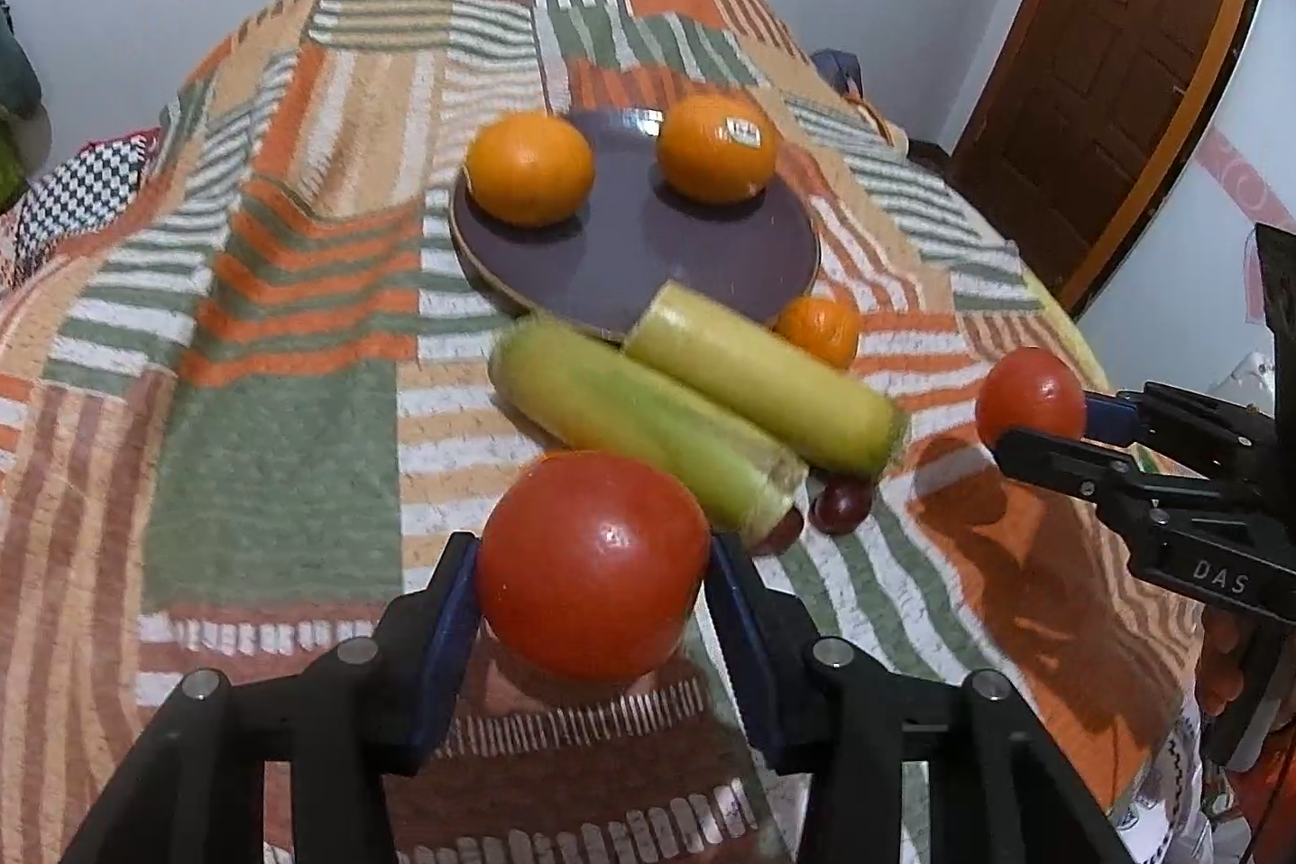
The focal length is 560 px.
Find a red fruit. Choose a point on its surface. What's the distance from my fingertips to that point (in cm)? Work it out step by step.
Where the fingertips would meet: pixel (597, 549), depth ≈ 13.1 cm
Red fruit: pixel (594, 548), depth ≈ 9.6 cm
Forward = object depth - fingertip depth = 9.6 - 13.1 = -3.5 cm
Right of the fingertips ≈ -0.1 cm
Down from the fingertips ≈ -0.9 cm
Total distance = √(forward² + right² + down²) = √((-3.5)² + (-0.1)² + (-0.9)²) = 3.6 cm
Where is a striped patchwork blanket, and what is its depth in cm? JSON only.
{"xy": [228, 427], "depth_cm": 18.5}
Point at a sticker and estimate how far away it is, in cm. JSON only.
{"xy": [744, 133], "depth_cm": 25.8}
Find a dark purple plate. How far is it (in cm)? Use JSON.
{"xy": [594, 268], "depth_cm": 26.3}
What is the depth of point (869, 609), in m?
0.170
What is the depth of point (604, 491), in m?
0.103
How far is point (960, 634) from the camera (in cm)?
15.8
